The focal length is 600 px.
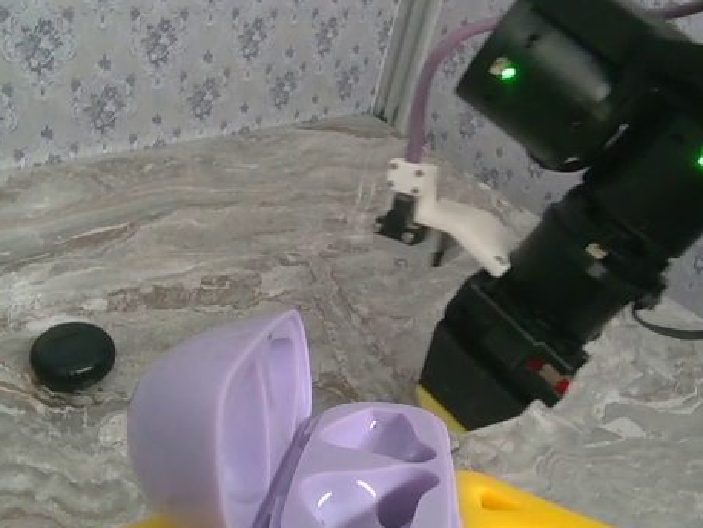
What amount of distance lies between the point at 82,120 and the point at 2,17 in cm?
11.6

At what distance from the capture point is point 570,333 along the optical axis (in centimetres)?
27.6

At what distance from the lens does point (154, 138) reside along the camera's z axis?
668mm

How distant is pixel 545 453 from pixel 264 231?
12.06 inches

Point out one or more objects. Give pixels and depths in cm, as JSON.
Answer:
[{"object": "charging case", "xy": [372, 527], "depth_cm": 7.1}, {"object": "black puck", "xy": [72, 355], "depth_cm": 36.7}]

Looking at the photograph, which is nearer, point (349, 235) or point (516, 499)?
point (516, 499)

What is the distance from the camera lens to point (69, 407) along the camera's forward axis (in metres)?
0.36

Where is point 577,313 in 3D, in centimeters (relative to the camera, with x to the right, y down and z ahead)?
(10.2, 2.3, 27.0)

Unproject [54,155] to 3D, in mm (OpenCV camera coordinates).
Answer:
(-293, -107, 597)

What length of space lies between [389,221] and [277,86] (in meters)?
0.50

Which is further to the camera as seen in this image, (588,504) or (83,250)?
(83,250)

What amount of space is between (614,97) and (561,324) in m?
0.10

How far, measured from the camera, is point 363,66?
84.4 cm

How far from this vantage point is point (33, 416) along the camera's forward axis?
34.8cm

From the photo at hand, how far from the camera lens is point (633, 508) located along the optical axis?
39.0 centimetres

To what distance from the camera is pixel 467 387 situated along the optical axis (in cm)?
29.9

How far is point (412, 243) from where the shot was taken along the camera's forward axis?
0.31 metres

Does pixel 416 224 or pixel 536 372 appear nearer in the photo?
pixel 536 372
